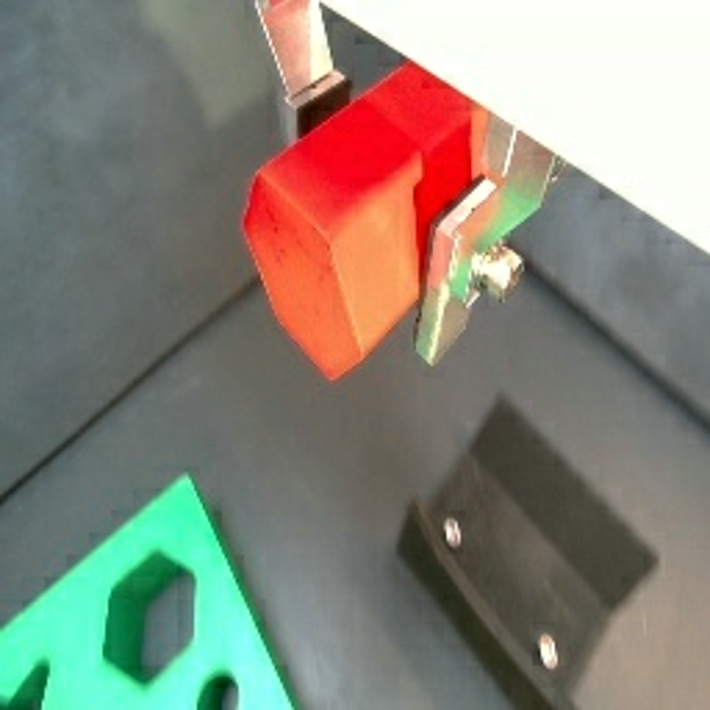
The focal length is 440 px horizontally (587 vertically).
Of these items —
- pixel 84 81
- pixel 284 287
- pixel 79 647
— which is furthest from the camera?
pixel 84 81

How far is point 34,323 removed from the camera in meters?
0.306

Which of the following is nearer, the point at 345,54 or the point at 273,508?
the point at 273,508

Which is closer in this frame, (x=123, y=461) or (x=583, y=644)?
(x=583, y=644)

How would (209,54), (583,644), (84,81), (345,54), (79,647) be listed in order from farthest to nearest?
(345,54) > (209,54) > (84,81) > (583,644) > (79,647)

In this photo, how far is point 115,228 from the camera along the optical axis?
325 mm

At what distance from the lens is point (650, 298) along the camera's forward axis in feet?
1.128

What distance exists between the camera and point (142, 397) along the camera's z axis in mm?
345

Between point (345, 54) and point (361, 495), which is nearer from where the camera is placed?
point (361, 495)

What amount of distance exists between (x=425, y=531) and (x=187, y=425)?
0.196m

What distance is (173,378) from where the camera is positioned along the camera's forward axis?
1.158 feet

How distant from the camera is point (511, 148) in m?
0.103

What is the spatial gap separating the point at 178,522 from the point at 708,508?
364mm

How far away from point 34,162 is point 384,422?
284 mm

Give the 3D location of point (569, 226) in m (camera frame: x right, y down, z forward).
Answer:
(0.192, -0.085, 0.371)

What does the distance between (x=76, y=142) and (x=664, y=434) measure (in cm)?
46.8

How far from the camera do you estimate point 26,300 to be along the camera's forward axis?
0.991ft

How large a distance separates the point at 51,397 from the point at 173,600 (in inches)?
5.73

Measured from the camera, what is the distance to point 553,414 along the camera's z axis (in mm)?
340

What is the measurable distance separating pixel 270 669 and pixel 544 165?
21.8 cm

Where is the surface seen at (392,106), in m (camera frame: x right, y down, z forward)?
(0.013, -0.055, 0.126)

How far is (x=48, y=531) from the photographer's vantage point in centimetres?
30.4

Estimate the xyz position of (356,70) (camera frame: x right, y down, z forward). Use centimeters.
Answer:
(0.9, -20.5, 41.0)
